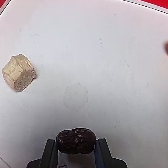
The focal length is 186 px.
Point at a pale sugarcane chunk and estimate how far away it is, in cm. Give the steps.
Location: (19, 75)
Edges: (7, 84), (29, 61)
Apparent size = √((29 - 7)² + (84 - 61)²) = 32 px
Real size ≈ 2.6 cm
Depth = focal length · real size / apparent size = 186 · 2.6 / 32 = 15.1 cm
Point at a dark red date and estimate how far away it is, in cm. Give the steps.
Location: (76, 140)
Edges: (75, 128), (76, 154)
Apparent size = √((76 - 75)² + (154 - 128)²) = 26 px
Real size ≈ 1.8 cm
Depth = focal length · real size / apparent size = 186 · 1.8 / 26 = 12.9 cm
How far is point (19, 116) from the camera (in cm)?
14.4
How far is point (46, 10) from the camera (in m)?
0.210
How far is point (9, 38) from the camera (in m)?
0.184
